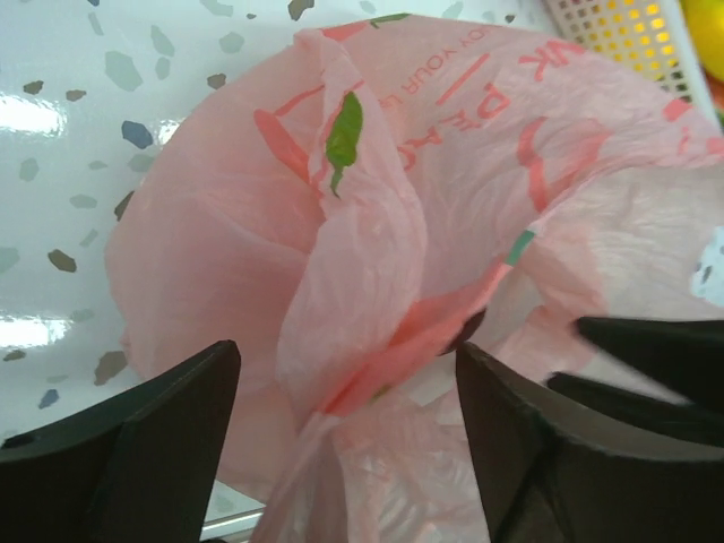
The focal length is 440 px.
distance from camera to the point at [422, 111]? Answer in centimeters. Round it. 20 cm
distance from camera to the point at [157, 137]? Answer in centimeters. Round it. 23 cm
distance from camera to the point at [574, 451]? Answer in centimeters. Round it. 7 cm
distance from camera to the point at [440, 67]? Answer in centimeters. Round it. 21 cm
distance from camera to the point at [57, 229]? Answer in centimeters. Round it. 22 cm
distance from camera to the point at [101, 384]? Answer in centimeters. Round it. 24 cm
